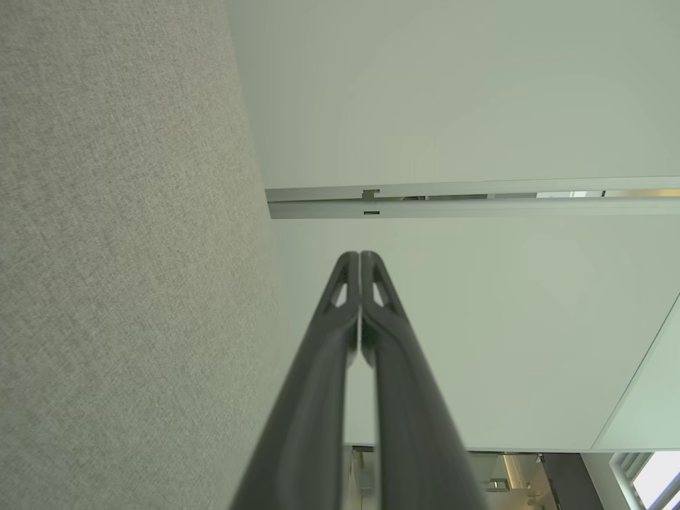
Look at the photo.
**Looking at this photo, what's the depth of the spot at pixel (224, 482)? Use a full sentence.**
The z-distance from the camera to the spot at pixel (224, 482) is 0.304 metres.

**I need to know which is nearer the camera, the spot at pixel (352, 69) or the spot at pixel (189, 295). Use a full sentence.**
In the comparison between the spot at pixel (352, 69) and the spot at pixel (189, 295), the closer to the camera is the spot at pixel (189, 295).

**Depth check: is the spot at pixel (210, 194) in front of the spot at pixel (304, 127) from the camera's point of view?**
Yes

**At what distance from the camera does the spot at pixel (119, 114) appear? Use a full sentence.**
Judging by eye, the spot at pixel (119, 114) is 0.194 metres from the camera.

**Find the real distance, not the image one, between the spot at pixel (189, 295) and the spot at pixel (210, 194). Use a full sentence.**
The spot at pixel (210, 194) lies at a distance from the spot at pixel (189, 295) of about 0.090 metres.

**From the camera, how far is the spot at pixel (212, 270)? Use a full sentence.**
The range from the camera to the spot at pixel (212, 270) is 0.296 metres.

